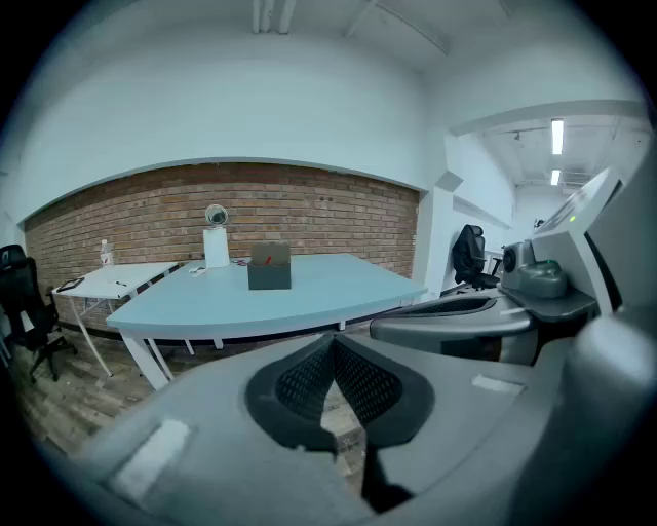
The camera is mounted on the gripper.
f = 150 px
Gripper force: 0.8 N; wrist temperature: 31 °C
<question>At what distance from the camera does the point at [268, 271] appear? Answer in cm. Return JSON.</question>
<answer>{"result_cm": 52.2}</answer>
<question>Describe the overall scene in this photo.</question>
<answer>A wide fisheye view shows an indoor workspace with white upper walls, a wood-look floor and light-topped tables holding a few items. Black office chairs stand on both sides, and pale grey machinery fills the foreground and right side. A lit room with ceiling lights can be seen through an opening at the right.</answer>
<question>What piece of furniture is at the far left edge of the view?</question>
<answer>A black office chair</answer>
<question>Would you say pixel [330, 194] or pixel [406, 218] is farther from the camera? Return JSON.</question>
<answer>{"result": "pixel [406, 218]"}</answer>
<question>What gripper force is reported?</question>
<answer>0.8 N</answer>
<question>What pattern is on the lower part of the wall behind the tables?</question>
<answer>Rows of reddish-brown bricks</answer>
